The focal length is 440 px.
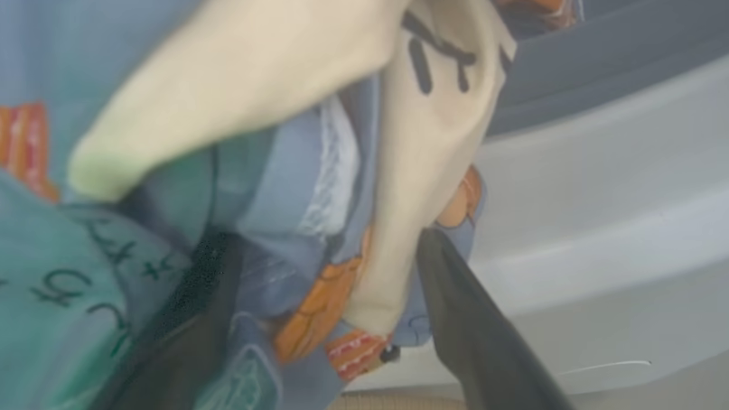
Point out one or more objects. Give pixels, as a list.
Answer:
- clothes [34,32]

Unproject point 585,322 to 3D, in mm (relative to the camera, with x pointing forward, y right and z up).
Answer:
(178, 84, -44)

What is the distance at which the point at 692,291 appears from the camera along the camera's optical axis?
0.16 meters

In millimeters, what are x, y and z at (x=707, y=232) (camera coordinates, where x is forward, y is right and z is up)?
(139, 103, -8)

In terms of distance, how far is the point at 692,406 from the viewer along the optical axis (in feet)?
1.22

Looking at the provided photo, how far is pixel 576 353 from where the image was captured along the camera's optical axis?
0.703ft

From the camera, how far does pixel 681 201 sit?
0.13m

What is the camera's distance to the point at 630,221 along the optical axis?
13.7 centimetres

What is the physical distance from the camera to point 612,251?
144mm

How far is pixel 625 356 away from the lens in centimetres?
22.8

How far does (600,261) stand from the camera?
5.80 inches
